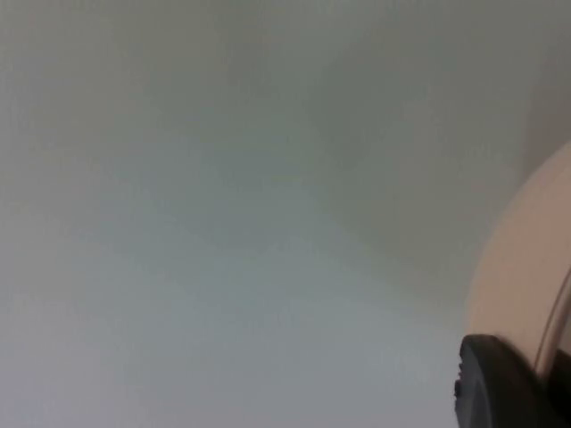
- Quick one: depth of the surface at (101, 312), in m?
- 0.249 metres
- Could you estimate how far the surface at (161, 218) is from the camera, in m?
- 0.242 metres
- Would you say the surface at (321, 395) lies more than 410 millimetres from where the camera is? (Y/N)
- N
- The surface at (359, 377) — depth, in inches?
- 10.0 inches
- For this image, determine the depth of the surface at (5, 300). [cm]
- 24.8 centimetres
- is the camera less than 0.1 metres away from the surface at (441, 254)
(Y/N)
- N
